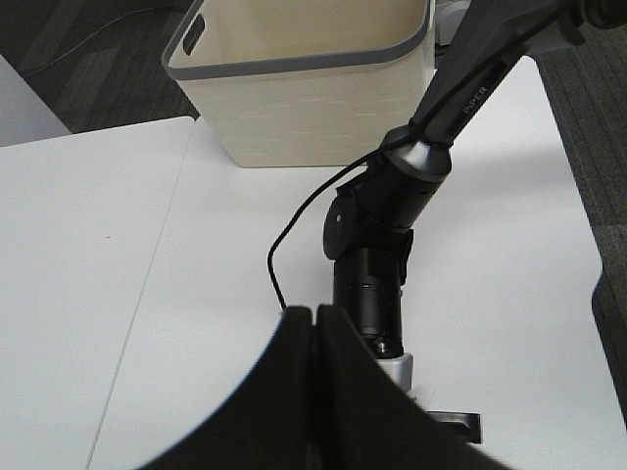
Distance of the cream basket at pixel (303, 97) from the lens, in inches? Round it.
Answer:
25 inches from the camera.
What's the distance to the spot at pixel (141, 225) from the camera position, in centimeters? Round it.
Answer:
Somewhere near 80 centimeters.
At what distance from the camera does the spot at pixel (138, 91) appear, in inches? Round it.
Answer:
I'd say 99 inches.
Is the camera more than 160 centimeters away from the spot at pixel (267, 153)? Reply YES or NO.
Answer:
NO
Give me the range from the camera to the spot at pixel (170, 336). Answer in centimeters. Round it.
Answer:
Somewhere near 65 centimeters.
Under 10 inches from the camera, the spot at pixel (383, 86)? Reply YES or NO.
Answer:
NO
